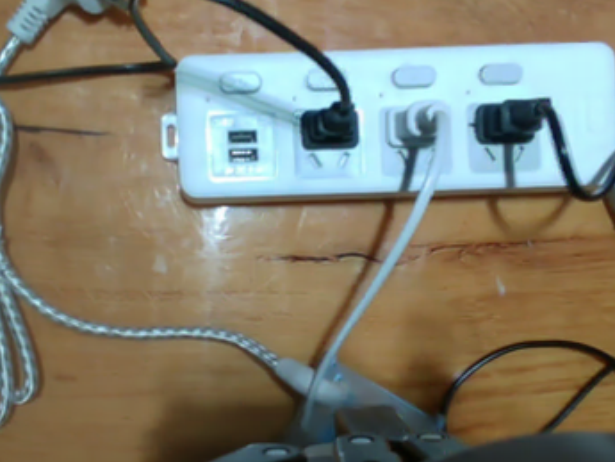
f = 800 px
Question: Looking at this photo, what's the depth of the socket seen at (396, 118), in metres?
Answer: Approx. 0.391m.

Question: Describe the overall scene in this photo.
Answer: A white power strip lies on a brown wooden surface with several black and white cables around it. Some of the cables are plugged into the strip, and a braided cable runs along the left side. Part of the gripper is visible at the bottom edge.

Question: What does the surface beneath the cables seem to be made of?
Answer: It seems to be made of wood.

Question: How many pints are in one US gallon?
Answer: Eight pints

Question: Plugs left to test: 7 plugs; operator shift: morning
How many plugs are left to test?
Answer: There are 7 plugs left to test.

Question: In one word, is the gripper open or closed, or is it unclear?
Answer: Unclear

